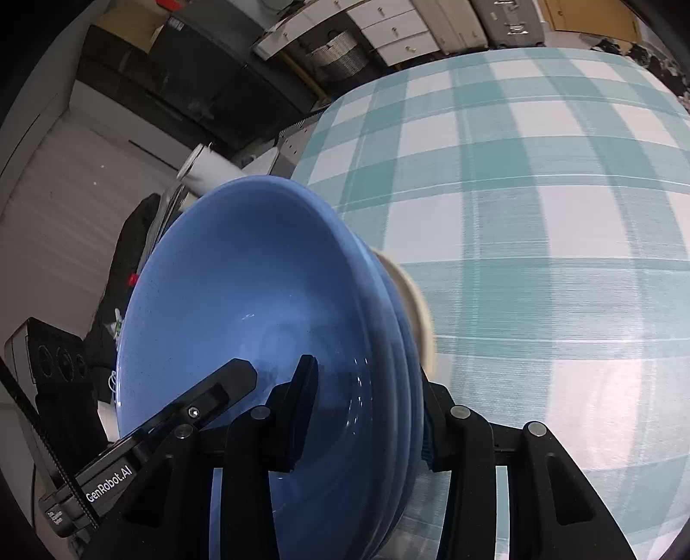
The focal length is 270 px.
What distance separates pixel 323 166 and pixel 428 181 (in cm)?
18.6

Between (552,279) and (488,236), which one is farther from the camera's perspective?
(488,236)

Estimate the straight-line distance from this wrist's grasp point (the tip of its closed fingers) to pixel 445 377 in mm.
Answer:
77

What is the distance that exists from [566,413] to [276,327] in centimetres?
19.6

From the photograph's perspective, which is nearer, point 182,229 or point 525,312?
point 182,229

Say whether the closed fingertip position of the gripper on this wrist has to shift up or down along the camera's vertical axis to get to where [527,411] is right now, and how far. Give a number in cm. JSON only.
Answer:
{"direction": "down", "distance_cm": 3.6}

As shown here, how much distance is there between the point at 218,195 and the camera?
0.12 meters

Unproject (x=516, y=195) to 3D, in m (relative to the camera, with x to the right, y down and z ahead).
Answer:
(0.134, -0.088, 0.183)

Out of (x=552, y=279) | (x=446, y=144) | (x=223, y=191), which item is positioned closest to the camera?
(x=223, y=191)

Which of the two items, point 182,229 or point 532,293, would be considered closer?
point 182,229

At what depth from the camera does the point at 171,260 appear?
0.14m

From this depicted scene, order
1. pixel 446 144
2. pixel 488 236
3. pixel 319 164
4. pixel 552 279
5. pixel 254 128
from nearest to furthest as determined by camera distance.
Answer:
pixel 552 279, pixel 488 236, pixel 446 144, pixel 319 164, pixel 254 128

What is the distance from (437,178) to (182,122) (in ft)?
8.53

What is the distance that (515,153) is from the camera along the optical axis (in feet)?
0.63

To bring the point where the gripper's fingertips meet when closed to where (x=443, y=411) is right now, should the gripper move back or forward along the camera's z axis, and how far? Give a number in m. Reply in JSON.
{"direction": "back", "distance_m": 0.052}

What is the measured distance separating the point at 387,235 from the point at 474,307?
0.11 meters

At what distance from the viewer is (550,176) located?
0.17 m

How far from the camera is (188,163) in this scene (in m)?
0.58

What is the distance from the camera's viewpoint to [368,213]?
268 millimetres

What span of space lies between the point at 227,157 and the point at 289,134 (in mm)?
1008

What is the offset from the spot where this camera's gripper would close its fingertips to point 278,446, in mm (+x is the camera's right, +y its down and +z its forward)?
(-23, 5, -66)

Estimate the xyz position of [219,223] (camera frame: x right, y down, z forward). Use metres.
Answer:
(-0.077, -0.042, 0.130)

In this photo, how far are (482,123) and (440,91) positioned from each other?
0.386 ft

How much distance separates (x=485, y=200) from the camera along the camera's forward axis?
7.82 inches

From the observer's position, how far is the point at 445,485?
0.14 metres

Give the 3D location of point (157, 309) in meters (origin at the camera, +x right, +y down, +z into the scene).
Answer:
(-0.135, 0.007, 0.141)

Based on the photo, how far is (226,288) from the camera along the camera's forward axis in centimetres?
15.6
